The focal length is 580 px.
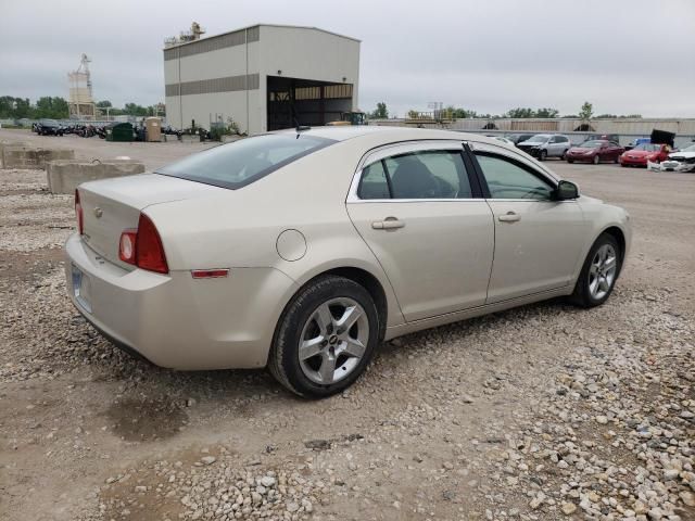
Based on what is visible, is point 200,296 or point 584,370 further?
point 584,370

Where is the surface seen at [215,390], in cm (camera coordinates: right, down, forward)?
(-81, 80, 356)

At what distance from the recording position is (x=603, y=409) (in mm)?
3439

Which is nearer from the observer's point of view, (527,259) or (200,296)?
(200,296)

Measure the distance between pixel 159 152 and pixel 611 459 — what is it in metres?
33.2

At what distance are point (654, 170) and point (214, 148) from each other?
2850cm

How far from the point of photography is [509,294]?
14.4ft

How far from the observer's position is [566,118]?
60.4 m

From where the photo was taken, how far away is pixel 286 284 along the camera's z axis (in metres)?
3.06

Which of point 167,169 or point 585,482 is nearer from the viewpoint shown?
point 585,482

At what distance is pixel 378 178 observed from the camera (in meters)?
3.66

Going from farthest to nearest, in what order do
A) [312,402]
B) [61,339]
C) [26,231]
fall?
[26,231] > [61,339] > [312,402]

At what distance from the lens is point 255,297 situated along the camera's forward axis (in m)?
3.01

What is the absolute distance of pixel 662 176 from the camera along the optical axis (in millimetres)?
24297

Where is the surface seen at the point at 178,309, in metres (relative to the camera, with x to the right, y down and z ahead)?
(-0.84, 0.25, 2.87)

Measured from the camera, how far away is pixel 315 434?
10.2ft

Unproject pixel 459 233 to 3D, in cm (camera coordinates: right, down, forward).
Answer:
(76, -18, 390)

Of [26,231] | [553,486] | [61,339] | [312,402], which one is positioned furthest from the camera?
[26,231]

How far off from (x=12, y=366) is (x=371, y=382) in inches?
93.1

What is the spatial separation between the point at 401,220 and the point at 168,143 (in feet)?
156

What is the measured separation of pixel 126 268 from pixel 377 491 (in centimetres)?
170

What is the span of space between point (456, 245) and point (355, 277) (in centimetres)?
82

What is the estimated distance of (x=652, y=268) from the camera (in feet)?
23.0
